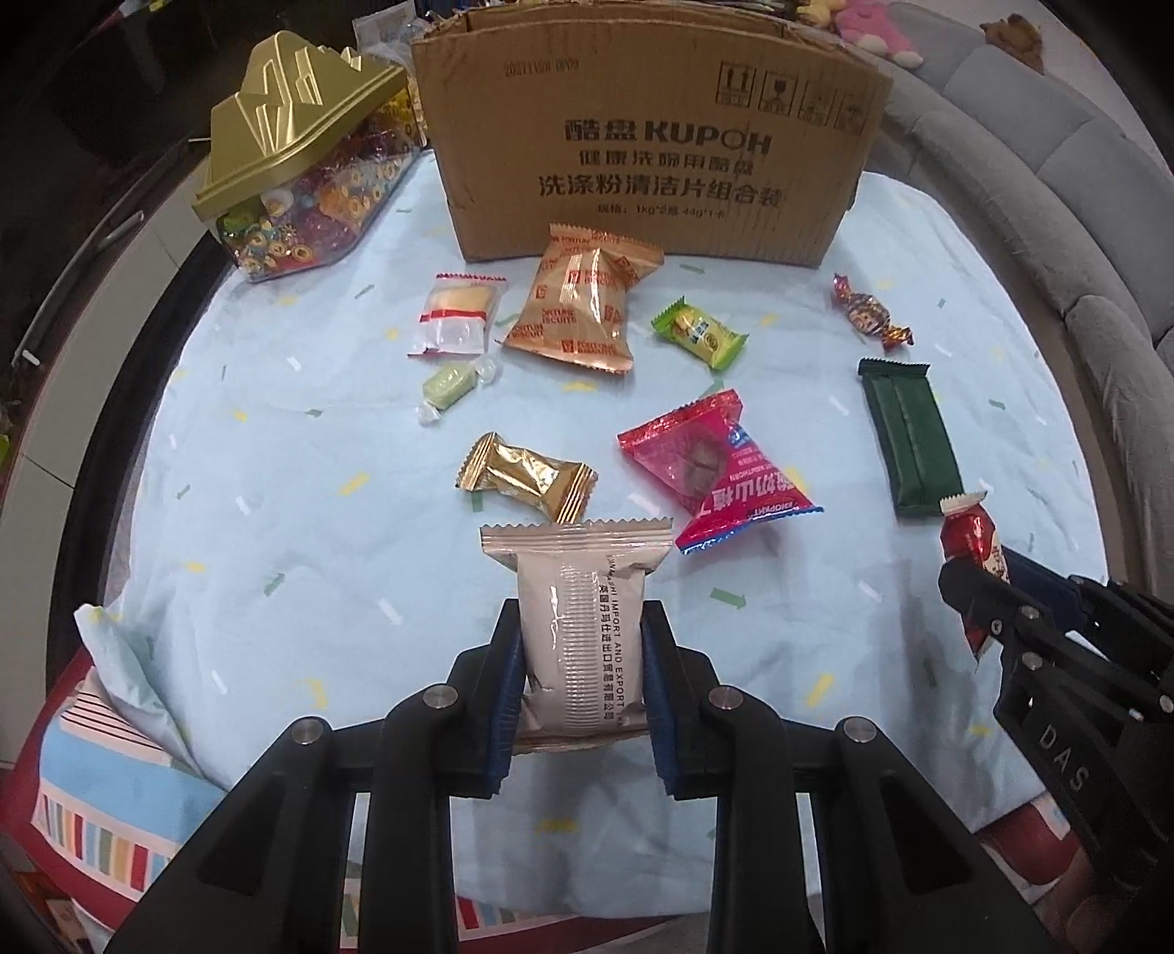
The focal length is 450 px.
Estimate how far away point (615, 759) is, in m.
0.150
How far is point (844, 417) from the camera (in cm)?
20.0
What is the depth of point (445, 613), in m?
0.173
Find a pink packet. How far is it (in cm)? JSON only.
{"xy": [716, 470], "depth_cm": 15.9}
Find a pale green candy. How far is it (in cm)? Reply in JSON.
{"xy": [448, 386], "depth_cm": 20.4}
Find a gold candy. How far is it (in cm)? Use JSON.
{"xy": [525, 478], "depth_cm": 18.2}
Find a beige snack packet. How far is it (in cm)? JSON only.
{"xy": [577, 602], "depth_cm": 10.1}
